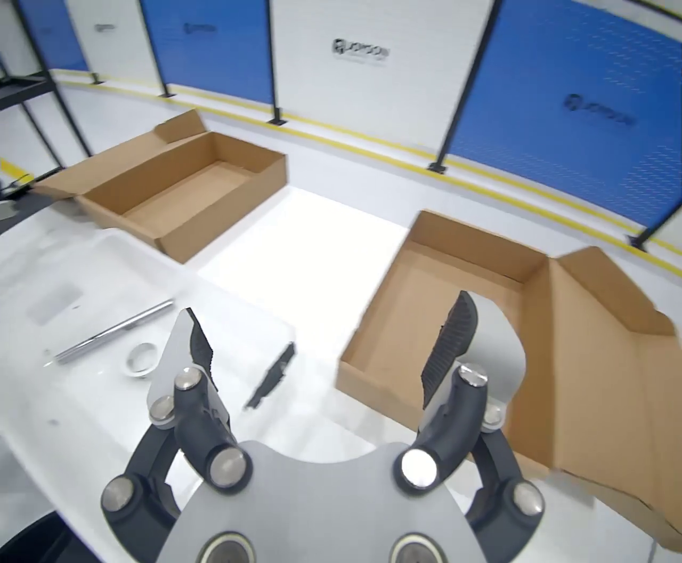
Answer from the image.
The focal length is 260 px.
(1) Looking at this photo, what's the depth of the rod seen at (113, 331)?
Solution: 327 millimeters, roughly.
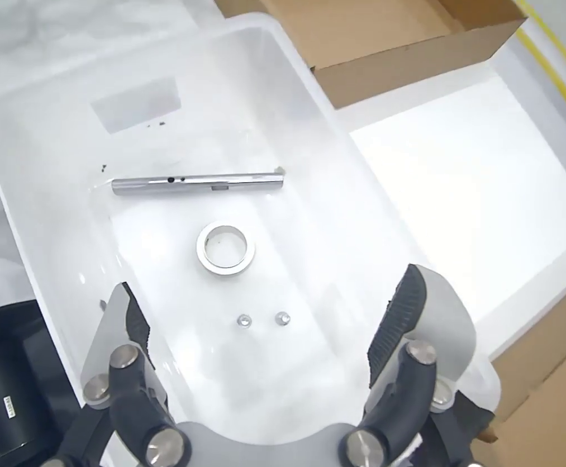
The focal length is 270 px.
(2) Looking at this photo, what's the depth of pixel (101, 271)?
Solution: 216 millimeters, roughly.
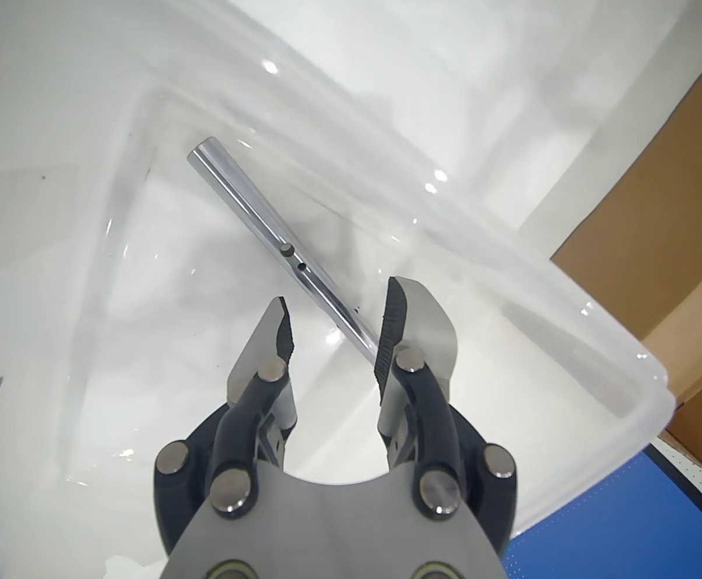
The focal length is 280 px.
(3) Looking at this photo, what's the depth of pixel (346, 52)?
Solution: 113 millimeters, roughly.
